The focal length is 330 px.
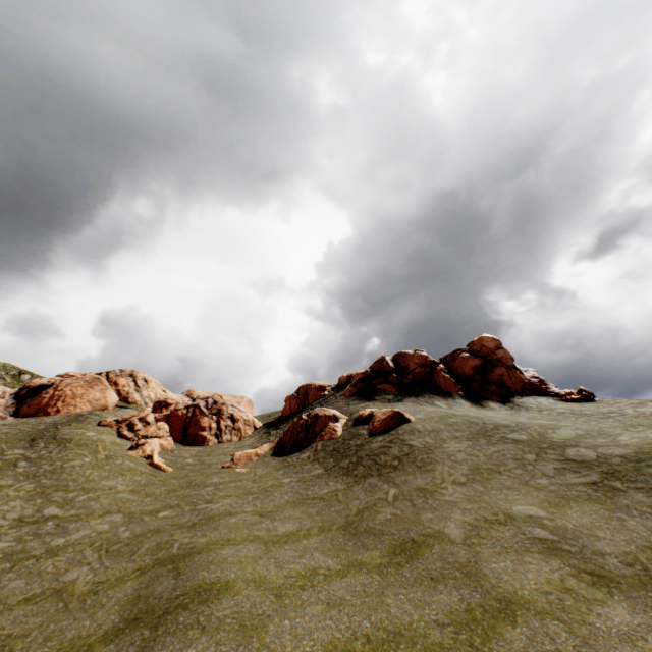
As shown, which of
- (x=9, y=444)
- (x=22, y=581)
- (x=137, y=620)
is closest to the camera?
(x=137, y=620)

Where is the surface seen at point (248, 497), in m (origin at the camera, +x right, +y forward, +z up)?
(-4.16, 17.39, -9.16)

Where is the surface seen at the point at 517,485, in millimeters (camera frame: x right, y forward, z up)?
(8308, 14180, -6935)

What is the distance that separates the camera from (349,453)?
20422 mm

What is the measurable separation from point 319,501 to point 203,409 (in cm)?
2590

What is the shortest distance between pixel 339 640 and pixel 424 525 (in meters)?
5.73

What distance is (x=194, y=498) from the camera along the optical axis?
18016 millimetres

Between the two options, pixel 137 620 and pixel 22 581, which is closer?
pixel 137 620

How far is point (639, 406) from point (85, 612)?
3709 centimetres

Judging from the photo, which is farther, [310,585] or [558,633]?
[310,585]

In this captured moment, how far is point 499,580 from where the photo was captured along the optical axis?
879cm

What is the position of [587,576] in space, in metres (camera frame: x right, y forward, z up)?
(7.06, 8.81, -6.76)

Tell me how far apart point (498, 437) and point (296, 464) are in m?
12.8

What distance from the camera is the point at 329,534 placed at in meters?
12.5

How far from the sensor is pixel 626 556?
371 inches

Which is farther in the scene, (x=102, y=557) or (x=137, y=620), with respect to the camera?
(x=102, y=557)

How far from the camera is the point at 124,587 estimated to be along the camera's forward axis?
10336 millimetres

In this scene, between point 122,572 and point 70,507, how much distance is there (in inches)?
328

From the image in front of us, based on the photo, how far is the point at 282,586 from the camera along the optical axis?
9180 millimetres

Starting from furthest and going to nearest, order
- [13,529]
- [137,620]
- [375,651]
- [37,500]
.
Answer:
[37,500]
[13,529]
[137,620]
[375,651]

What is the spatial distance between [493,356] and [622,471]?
974 inches

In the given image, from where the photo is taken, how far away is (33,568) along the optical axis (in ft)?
38.9

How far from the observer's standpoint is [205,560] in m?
10.6
